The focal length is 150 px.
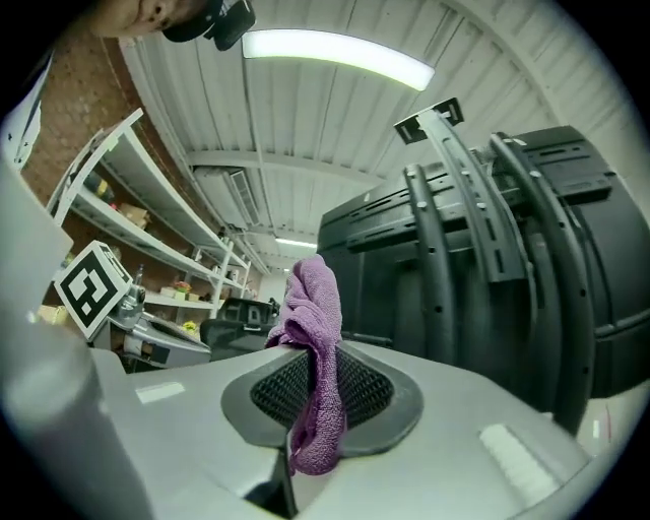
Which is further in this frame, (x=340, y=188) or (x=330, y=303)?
(x=340, y=188)

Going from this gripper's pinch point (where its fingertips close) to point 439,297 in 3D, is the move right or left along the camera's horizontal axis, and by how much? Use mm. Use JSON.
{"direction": "right", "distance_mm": 172}

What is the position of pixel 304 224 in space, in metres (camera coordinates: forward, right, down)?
(3.262, -0.460, -0.777)

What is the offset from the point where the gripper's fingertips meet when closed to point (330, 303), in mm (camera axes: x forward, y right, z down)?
(9, 11, -21)

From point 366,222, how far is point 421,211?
6.96 inches

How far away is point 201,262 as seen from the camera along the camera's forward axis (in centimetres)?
225.6

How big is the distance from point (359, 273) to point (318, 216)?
262.0 cm

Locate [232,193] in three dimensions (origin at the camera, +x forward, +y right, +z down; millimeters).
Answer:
(1983, -1388, -1004)

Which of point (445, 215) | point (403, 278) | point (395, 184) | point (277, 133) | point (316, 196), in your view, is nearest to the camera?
point (445, 215)

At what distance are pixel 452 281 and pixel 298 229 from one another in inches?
135.16

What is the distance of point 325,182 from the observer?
2082mm

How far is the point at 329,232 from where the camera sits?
27.16 inches

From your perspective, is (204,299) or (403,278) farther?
(204,299)

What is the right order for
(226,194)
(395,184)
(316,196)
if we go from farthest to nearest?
(316,196) → (226,194) → (395,184)

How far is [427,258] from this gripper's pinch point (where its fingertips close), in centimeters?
21.6

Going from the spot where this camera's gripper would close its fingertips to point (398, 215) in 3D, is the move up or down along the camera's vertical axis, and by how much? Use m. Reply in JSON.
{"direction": "up", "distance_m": 0.162}

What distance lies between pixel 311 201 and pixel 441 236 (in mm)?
2527

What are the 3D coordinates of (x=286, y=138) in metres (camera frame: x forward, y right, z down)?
(1.462, -0.440, -1.396)

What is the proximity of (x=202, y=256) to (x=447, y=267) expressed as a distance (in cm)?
309.0

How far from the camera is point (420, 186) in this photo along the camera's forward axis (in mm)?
268

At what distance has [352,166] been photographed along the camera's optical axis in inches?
69.61

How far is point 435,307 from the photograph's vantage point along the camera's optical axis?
0.626 feet

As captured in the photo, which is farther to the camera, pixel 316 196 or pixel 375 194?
pixel 316 196

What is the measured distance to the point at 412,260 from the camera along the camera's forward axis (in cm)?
33.4

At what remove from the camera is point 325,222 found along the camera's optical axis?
2.474ft

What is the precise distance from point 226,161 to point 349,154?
4.975 feet

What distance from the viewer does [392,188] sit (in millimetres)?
512
